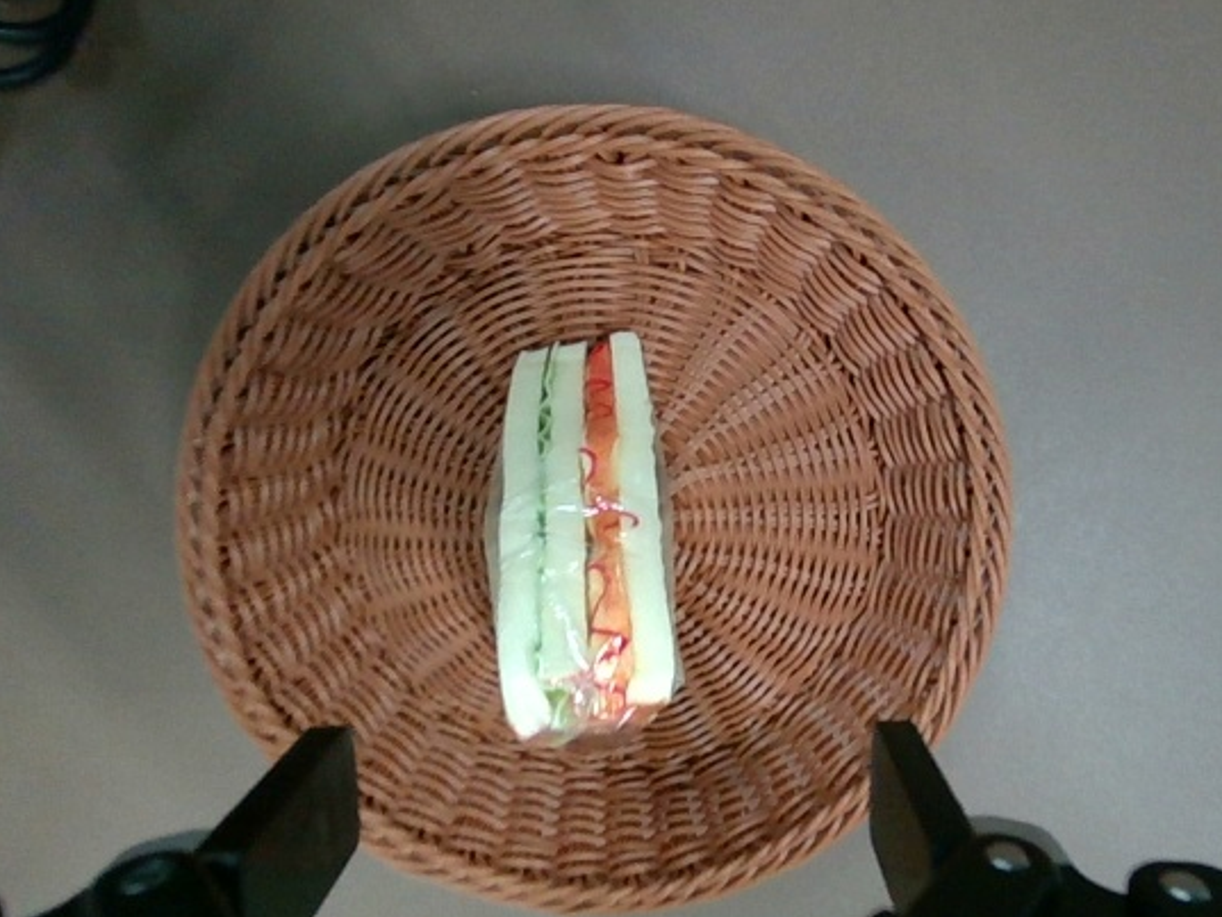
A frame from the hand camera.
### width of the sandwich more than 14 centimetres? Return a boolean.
False

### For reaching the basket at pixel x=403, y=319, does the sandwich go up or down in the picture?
Up.

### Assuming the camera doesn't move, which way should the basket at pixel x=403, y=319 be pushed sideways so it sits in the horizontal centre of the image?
Right.

